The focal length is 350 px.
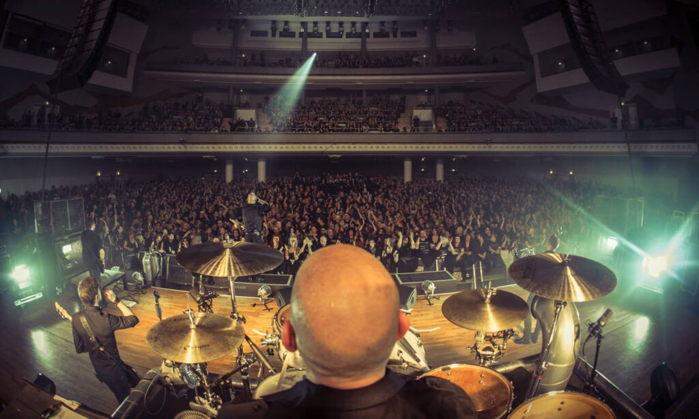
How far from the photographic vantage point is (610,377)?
469 cm

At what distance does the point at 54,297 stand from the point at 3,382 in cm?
366

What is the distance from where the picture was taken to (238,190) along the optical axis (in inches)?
620

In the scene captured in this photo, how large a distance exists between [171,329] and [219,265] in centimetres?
72

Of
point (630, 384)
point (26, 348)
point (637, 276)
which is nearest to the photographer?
point (630, 384)

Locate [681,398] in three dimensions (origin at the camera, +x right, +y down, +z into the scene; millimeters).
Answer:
(3756, 2142, 3986)

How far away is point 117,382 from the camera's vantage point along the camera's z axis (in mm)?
3787

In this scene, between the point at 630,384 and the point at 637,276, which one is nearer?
the point at 630,384

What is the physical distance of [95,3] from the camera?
12.4 metres

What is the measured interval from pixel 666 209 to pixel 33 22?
85.3ft

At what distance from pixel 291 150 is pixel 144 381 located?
14.7m

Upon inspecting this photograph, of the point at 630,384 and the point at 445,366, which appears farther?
the point at 630,384

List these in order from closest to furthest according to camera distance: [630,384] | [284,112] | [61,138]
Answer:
[630,384]
[61,138]
[284,112]

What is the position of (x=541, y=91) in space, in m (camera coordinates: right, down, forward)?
(11.40, -6.98, 20.91)

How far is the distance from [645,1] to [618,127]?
611cm

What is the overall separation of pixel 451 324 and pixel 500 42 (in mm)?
22622

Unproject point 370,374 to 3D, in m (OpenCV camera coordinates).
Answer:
(0.07, 0.52, 1.11)

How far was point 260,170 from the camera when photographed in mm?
18797

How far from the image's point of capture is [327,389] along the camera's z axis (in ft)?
3.63

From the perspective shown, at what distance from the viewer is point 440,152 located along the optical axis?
17969 millimetres

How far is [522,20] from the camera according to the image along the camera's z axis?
21734 millimetres

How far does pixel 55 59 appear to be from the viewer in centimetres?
1661
